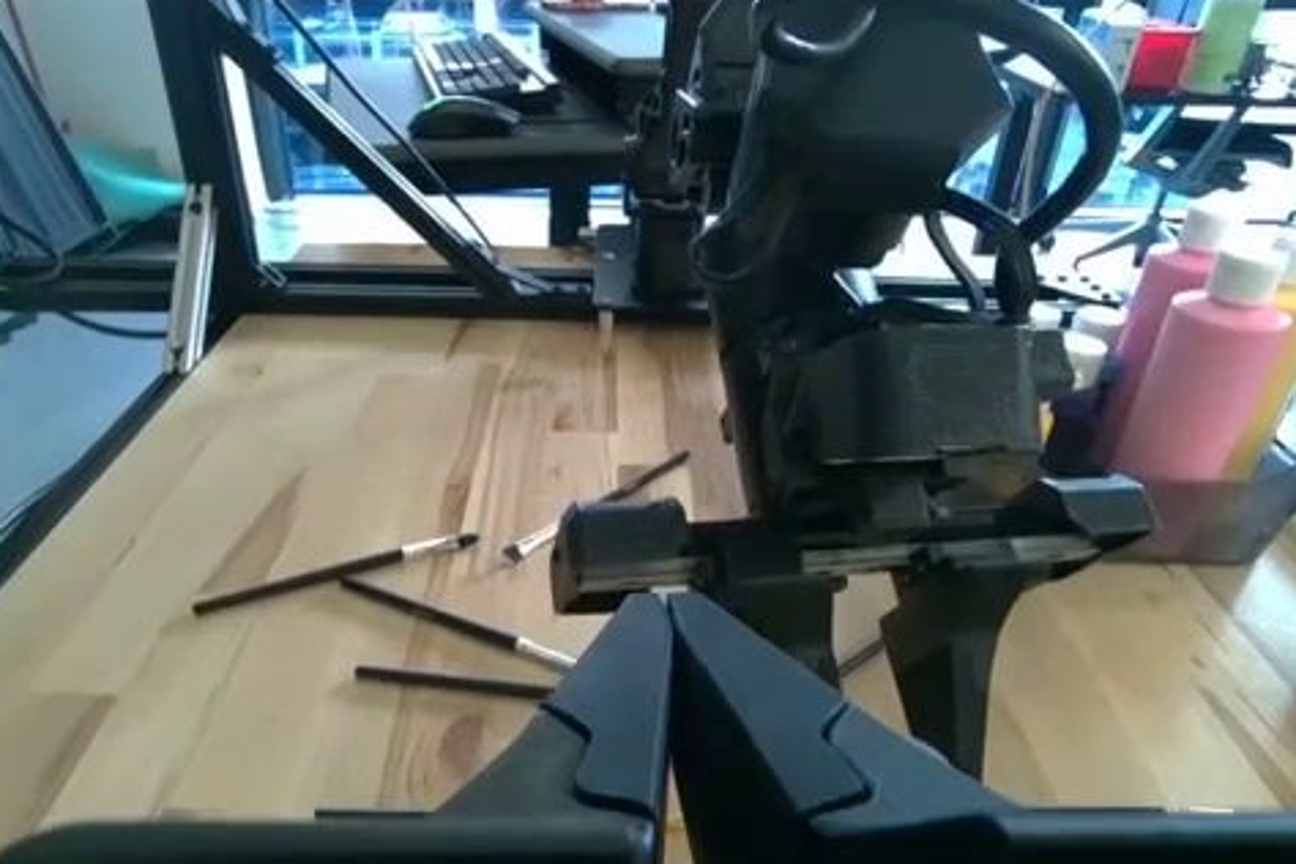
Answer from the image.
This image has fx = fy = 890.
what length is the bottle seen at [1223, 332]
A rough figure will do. Approximately 5 in.
